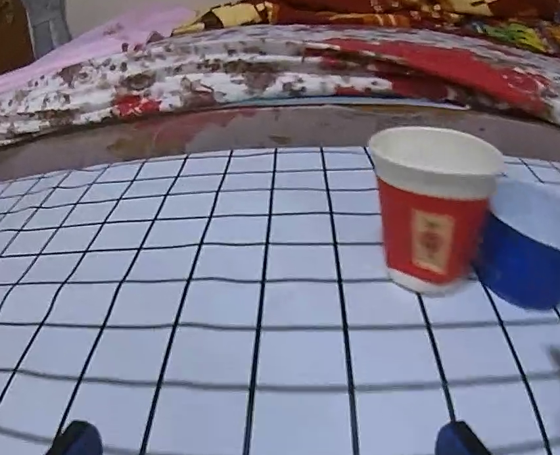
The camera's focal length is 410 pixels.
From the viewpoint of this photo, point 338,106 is 45 cm away.
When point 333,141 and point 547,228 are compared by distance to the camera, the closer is point 547,228.
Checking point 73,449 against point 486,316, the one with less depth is point 73,449.
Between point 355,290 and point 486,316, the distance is 8 cm.
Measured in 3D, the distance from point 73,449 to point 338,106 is 44 cm.
